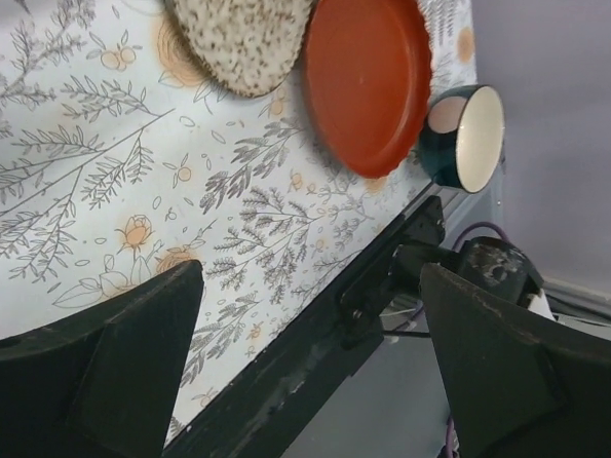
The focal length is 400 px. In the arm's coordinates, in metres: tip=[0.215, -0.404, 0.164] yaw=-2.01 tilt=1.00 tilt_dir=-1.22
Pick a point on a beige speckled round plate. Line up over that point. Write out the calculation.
Beige speckled round plate: pixel (241, 20)
Going straight down, the gripper lands at: (137, 214)
Gap right in the image ≈ 0.075 m
Gap up in the image ≈ 0.120 m
Image right, in the arm's axes = (cos(yaw), sin(yaw)) = (cos(-2.01), sin(-2.01)) = (-0.425, -0.905)
Image up, in the arm's axes = (-sin(yaw), cos(yaw)) = (0.905, -0.425)
Move = gap right × image right + gap up × image up = 0.075 × (-0.425, -0.905) + 0.120 × (0.905, -0.425) = (0.077, -0.119) m
New position = tip + move = (0.215, -0.404) + (0.077, -0.119) = (0.292, -0.523) m
Length of the move = √(0.077² + (-0.119)²) = 0.142 m
Already lined up (within 0.02 m)? 0.142 ≥ 0.02, so no
